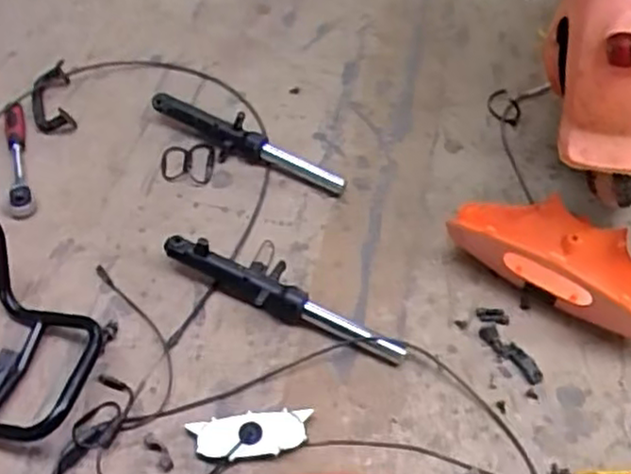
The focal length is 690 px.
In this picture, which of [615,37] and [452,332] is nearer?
[615,37]

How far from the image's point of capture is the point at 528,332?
91.9cm

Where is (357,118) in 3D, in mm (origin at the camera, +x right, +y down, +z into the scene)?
(65, -185, 1089)

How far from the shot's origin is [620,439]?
2.778 ft

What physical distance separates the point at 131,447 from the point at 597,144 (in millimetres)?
652

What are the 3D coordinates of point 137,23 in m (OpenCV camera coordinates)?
(-0.311, -0.372, 1.196)

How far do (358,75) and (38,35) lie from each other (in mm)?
560

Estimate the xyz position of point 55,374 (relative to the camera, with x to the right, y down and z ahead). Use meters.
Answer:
(-0.336, 0.177, 0.881)

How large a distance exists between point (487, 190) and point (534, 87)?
22.7 centimetres

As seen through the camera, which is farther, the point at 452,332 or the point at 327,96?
the point at 327,96

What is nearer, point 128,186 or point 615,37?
point 615,37

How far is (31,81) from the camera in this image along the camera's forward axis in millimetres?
1112

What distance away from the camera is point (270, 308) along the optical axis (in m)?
0.91

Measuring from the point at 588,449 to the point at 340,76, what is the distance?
0.66 metres

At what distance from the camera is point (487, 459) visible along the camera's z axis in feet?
2.72

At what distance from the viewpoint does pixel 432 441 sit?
2.746ft

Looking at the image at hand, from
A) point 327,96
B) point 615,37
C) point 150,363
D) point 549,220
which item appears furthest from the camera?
point 327,96

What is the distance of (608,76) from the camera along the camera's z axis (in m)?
0.79

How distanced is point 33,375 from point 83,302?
111mm

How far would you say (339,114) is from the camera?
1.08 metres

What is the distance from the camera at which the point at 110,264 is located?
0.95m

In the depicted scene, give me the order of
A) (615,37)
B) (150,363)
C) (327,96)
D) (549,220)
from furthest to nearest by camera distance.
(327,96) > (549,220) > (150,363) > (615,37)

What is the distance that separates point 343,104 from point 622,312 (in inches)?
19.92
